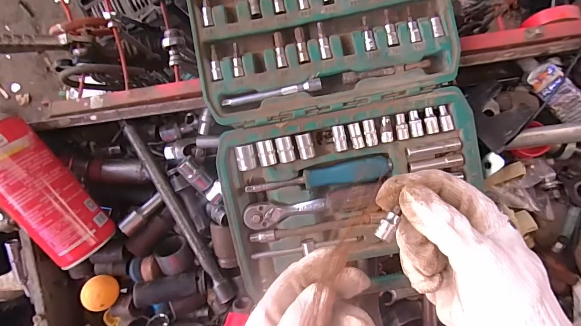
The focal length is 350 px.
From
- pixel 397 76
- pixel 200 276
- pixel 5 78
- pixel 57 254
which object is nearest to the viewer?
pixel 397 76

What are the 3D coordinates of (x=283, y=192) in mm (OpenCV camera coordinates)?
(-7, 30, 357)

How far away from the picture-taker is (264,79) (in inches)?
13.49

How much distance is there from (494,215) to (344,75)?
0.584ft

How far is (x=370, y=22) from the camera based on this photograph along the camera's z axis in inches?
13.60

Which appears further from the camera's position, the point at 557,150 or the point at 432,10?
the point at 557,150

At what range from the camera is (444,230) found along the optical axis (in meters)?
0.214

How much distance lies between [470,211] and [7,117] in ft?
1.379

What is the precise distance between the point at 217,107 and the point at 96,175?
188 millimetres

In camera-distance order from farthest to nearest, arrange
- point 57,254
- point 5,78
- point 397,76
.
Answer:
point 5,78, point 57,254, point 397,76

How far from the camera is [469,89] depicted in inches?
14.97

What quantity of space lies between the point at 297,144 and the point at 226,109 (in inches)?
3.17

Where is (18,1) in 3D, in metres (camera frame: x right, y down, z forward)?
(-0.848, -0.507, 1.095)

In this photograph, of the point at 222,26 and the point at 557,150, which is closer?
the point at 222,26

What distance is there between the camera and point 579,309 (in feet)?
1.260

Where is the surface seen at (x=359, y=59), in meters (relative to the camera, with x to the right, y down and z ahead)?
(0.067, -0.100, 0.334)

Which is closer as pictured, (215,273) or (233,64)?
(233,64)

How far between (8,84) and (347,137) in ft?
4.193

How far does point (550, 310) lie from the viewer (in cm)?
19.9

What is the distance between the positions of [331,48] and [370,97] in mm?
63

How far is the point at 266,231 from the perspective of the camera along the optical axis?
36.8 cm

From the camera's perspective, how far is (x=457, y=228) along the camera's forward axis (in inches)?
8.31

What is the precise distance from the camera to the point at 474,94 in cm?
37.6
